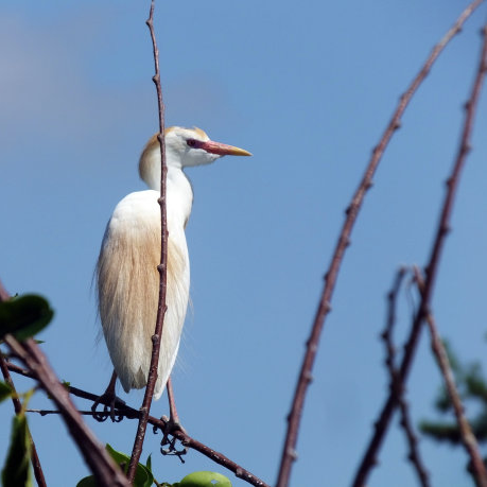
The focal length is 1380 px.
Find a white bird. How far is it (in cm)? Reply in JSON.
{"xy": [143, 262], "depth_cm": 183.8}
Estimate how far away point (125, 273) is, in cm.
183.7
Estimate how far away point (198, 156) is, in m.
2.142
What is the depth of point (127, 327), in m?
1.819
